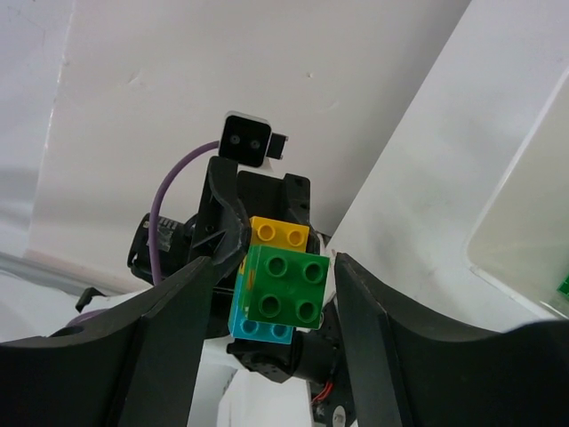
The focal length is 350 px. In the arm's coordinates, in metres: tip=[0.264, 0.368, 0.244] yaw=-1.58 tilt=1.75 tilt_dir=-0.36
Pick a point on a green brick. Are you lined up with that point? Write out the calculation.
Green brick: at (285, 280)
Spot straight below the gripper: (273, 261)
Gap right in the picture ≈ -0.003 m
Gap up in the picture ≈ -0.005 m
Picture right, in the arm's axes = (cos(yaw), sin(yaw)) = (cos(-1.58), sin(-1.58)) = (-0.009, -1.000)
Picture up, in the arm's axes = (-sin(yaw), cos(yaw)) = (1.000, -0.009)
Move = gap right × picture right + gap up × picture up = -0.003 × (-0.009, -1.000) + (-0.005) × (1.000, -0.009) = (-0.005, 0.003) m
Target = tip + move = (0.264, 0.368) + (-0.005, 0.003) = (0.259, 0.371) m
Length of the move = √((-0.005)² + 0.003²) = 0.006 m
Lined up (within 0.02 m)? 0.006 < 0.02, so yes
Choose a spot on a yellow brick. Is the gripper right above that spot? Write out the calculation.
Yellow brick: at (281, 235)
Spot straight below the gripper: (273, 261)
Gap right in the picture ≈ -0.004 m
Gap up in the picture ≈ 0.031 m
Picture right, in the arm's axes = (cos(yaw), sin(yaw)) = (cos(-1.58), sin(-1.58)) = (-0.009, -1.000)
Picture up, in the arm's axes = (-sin(yaw), cos(yaw)) = (1.000, -0.009)
Move = gap right × picture right + gap up × picture up = -0.004 × (-0.009, -1.000) + 0.031 × (1.000, -0.009) = (0.031, 0.004) m
Target = tip + move = (0.264, 0.368) + (0.031, 0.004) = (0.295, 0.372) m
Length of the move = √(0.031² + 0.004²) = 0.031 m
Lined up (within 0.02 m)? 0.031 ≥ 0.02, so no
